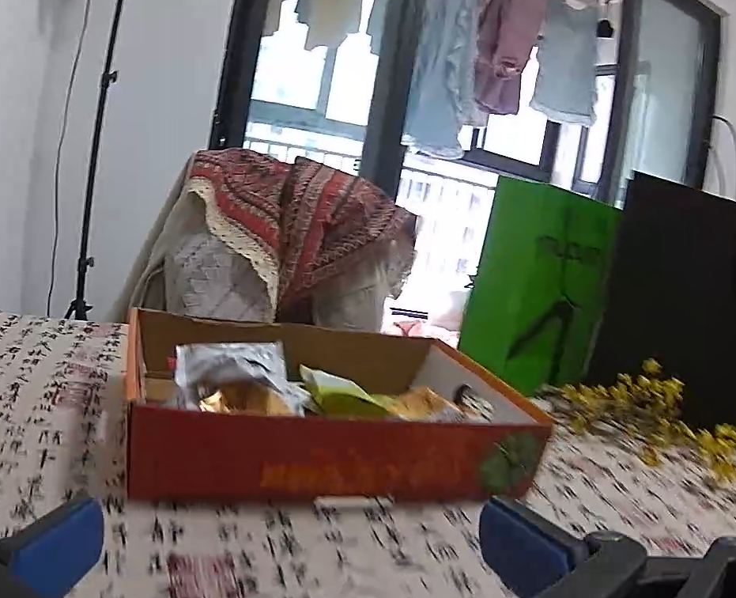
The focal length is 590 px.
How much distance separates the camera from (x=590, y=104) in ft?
10.196

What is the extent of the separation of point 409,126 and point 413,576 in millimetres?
2633

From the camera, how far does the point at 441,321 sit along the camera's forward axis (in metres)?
3.994

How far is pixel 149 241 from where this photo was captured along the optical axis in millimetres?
1298

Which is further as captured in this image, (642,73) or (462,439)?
(642,73)

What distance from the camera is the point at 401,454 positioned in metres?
0.412

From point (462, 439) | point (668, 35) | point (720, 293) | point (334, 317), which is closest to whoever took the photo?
point (462, 439)

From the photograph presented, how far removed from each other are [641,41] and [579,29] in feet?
1.732

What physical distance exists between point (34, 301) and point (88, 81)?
2.397 ft

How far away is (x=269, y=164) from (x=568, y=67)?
239.0 cm

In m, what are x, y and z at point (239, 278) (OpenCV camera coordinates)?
(-0.259, -0.042, 1.177)

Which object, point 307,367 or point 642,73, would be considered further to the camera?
point 642,73

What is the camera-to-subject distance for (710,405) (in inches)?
28.34

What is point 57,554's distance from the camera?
96 millimetres

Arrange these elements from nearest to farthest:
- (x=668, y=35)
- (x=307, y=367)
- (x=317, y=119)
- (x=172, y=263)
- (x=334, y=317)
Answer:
(x=307, y=367) → (x=172, y=263) → (x=334, y=317) → (x=668, y=35) → (x=317, y=119)

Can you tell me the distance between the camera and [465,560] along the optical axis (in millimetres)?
365

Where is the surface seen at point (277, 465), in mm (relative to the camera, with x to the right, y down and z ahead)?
(-59, 110, 377)

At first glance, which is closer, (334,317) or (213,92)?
(334,317)

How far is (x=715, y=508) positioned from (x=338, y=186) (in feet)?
3.257

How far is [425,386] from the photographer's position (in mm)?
644

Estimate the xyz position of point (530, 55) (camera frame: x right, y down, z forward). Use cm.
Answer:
(85.9, -125.2, 278.6)

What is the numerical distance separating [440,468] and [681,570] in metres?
0.356

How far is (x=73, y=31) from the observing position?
156.5 centimetres
